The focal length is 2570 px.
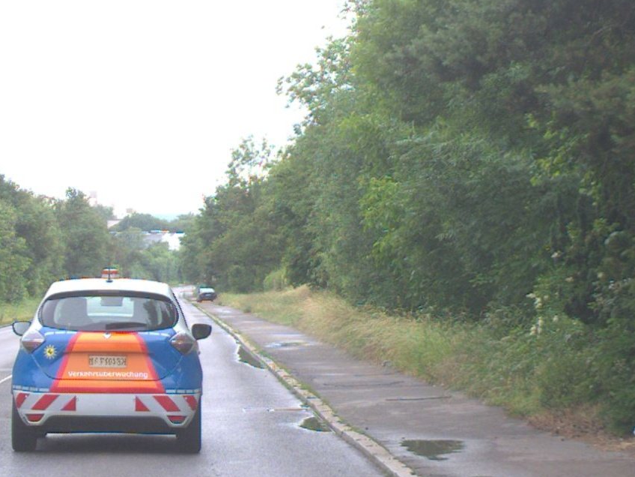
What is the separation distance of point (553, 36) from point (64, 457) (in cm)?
550

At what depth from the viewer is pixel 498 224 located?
32.5 meters

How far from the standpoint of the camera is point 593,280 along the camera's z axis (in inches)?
1042

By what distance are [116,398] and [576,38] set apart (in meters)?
5.00

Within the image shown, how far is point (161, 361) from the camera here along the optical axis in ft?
71.6

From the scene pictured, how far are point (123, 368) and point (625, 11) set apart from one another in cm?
543

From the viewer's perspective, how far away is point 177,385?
21776mm

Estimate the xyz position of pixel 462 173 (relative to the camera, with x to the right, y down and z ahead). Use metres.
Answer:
(1.80, -0.80, 32.14)

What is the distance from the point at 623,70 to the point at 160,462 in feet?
16.8

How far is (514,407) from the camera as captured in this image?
27546mm

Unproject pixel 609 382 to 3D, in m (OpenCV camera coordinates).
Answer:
(2.61, 1.28, 23.14)

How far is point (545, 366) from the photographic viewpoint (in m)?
28.5

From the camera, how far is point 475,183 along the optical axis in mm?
32780

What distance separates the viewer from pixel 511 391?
29.5 meters

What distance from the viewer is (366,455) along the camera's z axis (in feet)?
74.9

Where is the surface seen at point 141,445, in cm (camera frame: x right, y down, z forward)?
(-149, 175, 2179)
